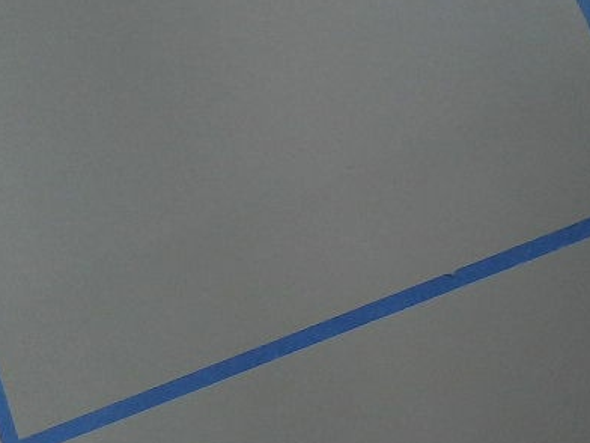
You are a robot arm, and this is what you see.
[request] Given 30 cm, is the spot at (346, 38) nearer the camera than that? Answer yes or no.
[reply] No
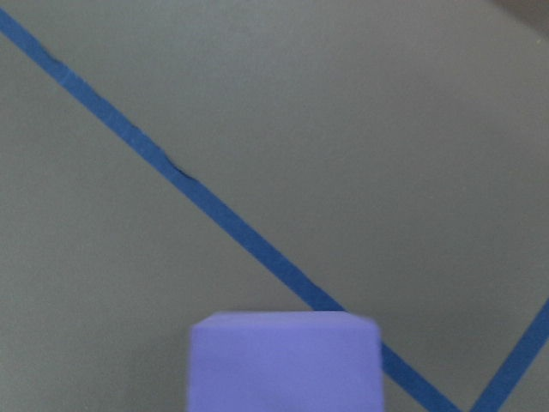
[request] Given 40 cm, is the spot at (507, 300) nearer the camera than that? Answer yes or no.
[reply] Yes
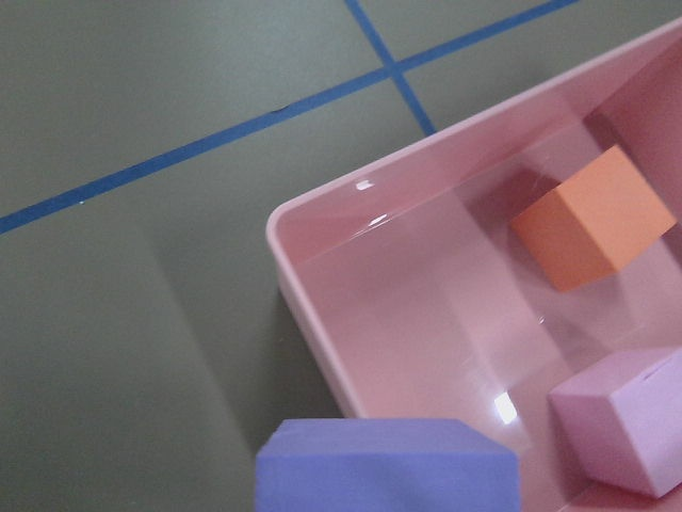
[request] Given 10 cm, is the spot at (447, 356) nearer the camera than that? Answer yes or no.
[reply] No
